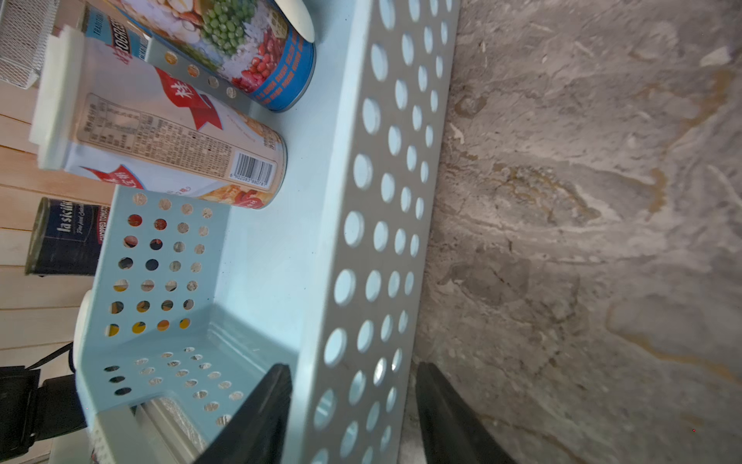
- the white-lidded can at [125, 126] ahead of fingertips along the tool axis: 7.2 cm
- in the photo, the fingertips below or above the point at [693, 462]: above
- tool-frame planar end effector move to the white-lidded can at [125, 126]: 11.6 cm to the left, 7.3 cm up
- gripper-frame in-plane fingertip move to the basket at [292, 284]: 4.7 cm to the left, 2.7 cm down
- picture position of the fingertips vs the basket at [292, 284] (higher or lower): lower
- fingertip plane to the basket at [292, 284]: 8.5 cm
